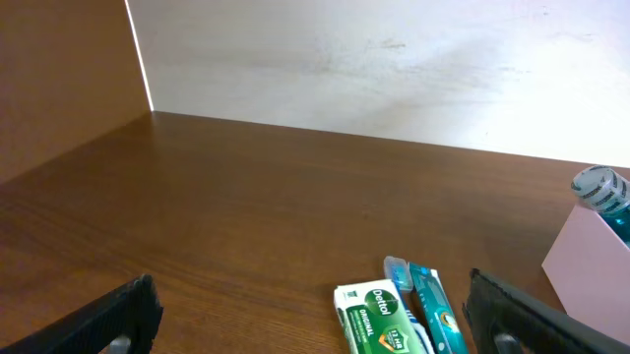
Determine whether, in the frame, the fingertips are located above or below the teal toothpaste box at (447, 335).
above
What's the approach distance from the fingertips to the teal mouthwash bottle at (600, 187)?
~15.7cm
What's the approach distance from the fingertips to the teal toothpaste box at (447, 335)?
~9.8cm
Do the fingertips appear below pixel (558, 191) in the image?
yep
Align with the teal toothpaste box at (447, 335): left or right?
right
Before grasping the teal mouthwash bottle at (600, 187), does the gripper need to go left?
nope
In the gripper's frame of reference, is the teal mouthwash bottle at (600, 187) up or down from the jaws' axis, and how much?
down by 4.8cm
